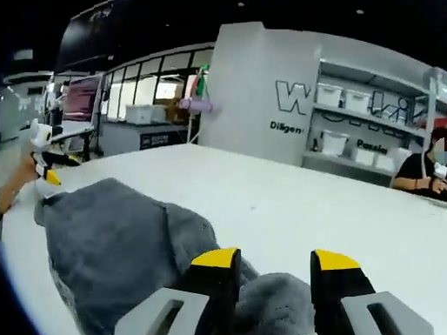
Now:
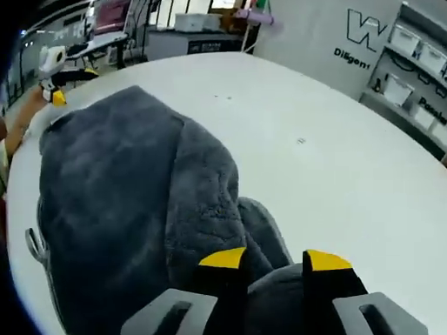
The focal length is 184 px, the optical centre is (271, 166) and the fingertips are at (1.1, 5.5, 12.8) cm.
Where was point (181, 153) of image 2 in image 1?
[173, 221]
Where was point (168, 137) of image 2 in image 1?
[154, 216]
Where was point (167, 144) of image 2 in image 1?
[153, 222]
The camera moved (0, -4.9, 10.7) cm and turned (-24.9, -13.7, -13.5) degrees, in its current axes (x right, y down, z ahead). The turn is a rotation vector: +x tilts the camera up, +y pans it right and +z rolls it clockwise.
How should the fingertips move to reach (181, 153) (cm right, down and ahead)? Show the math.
Match in image 1: (173, 221)
Lens distortion: too large to triangulate
Depth ~ 18.4 cm
Right of the camera ~ -9.8 cm
Down from the camera ~ -1.4 cm
Offset = (right, down, depth) - fingertips = (-9.8, -1.4, 18.4) - (1.1, 5.5, 12.8) = (-10.9, -6.9, 5.6) cm
Between the fingers? no
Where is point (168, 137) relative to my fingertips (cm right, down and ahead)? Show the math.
Match in image 1: (154, 216)
Lens distortion: too large to triangulate
Depth ~ 25.2 cm
Right of the camera ~ -16.0 cm
Down from the camera ~ -4.5 cm
Offset = (right, down, depth) - fingertips = (-16.0, -4.5, 25.2) - (1.1, 5.5, 12.8) = (-17.1, -10.0, 12.4) cm
Between the fingers? no
